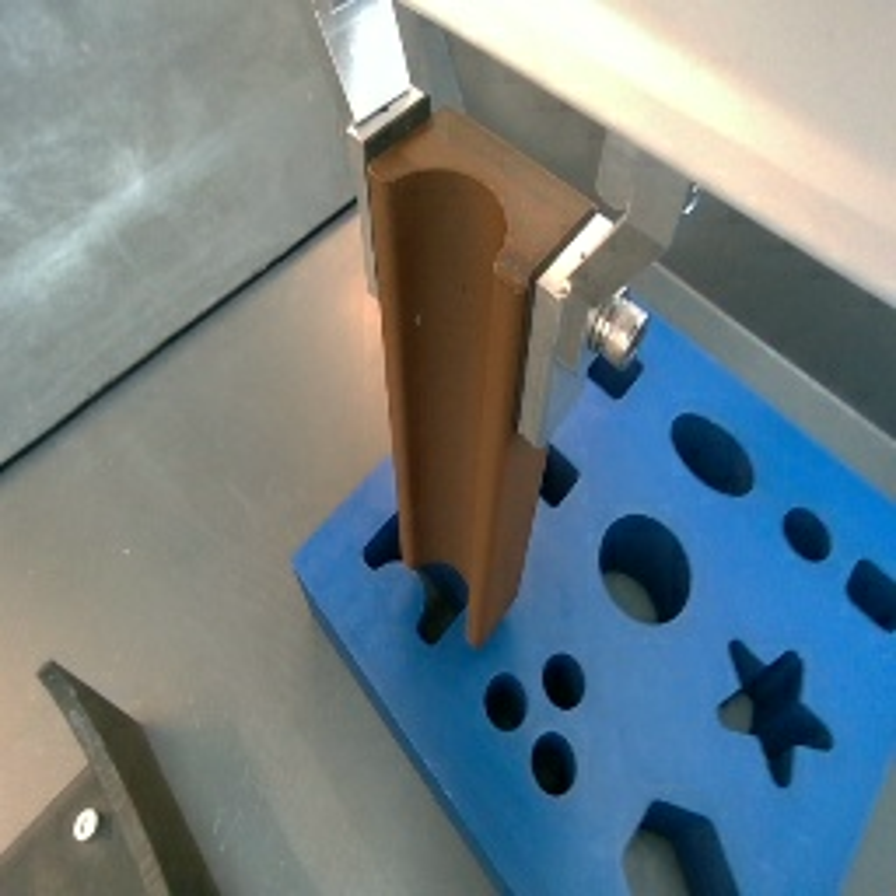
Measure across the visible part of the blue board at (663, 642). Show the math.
Real span ≈ 24.2 cm
Opposite edges: (435, 794), (881, 497)
Span in pixels = √((881 − 435)² + (794 − 497)²) = 536 px
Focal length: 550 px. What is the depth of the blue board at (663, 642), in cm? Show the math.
Depth = focal length × real span / span in pixels = 550 × 24.2 / 536 = 24.8 cm
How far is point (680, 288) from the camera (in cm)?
40.5
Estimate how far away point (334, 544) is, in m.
0.26
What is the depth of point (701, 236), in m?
0.39
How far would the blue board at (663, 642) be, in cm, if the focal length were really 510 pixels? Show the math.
Depth = focal length × real span / span in pixels = 510 × 24.2 / 536 = 23.0 cm
